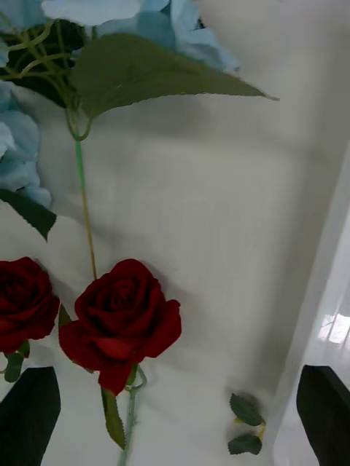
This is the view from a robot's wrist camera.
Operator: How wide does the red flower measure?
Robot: ~0.086 meters
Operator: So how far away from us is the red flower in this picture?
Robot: ~0.212 meters
